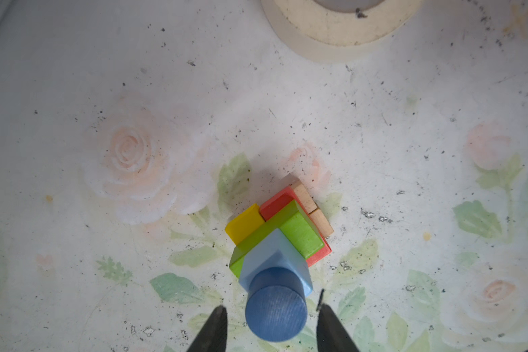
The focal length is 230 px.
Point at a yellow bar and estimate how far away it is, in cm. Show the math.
Pixel: (242, 223)
Opposite edges: (229, 237), (259, 212)
Size in pixels = sqrt((259 - 229)^2 + (237 - 212)^2) = 39 px
Actual size ≈ 3.0 cm
Depth = focal length * actual size / size in pixels = 230 * 3.0 / 39 = 17.7 cm
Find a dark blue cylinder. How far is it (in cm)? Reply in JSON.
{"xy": [276, 313], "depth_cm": 11.0}
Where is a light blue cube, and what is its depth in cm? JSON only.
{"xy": [274, 255], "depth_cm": 12.1}
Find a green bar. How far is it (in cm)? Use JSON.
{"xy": [299, 229], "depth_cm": 15.0}
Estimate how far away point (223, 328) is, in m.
0.090
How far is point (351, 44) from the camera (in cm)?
14.8
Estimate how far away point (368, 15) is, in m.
0.144
